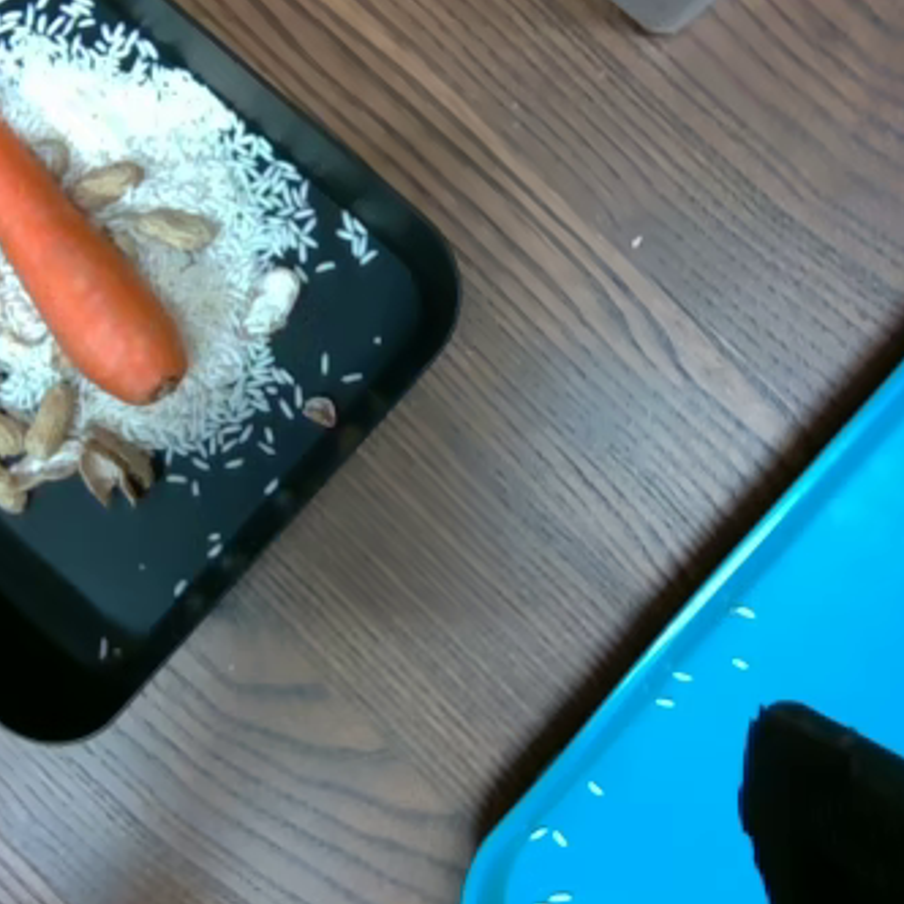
1. Looking at this wrist-camera photo, should the end effector go up or down to be pointed right at the carrot?
up
2. Please say if the food scraps is on the left or right of the tool.
left
3. how much to nudge the hand left or right for the carrot
left by 7.9 cm
4. How far ahead of your fingertips is the carrot, counting only the way the gripper faces?
17.3 cm
